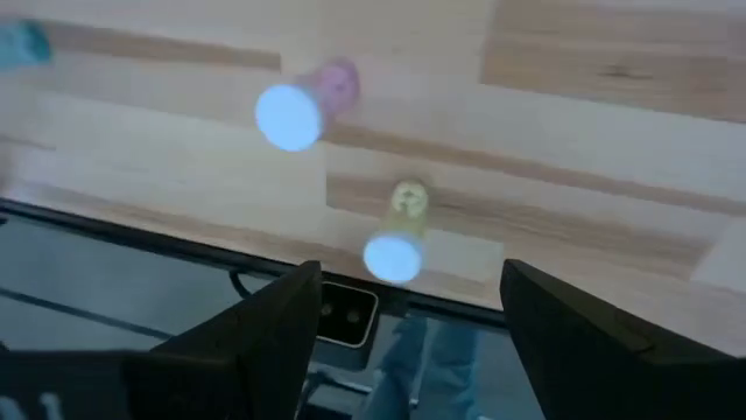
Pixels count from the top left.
(1) What's the approach distance from the fingertips to the round white cap at <288, 112>? Use millimeters.
Solution: Roughly 47 millimeters.
(2) how much do we translate the arm in the plane perpendicular to the gripper's axis to target the round white cap at <288, 112>
Use millimeters.
Solution: 43 millimeters left, 41 millimeters up.
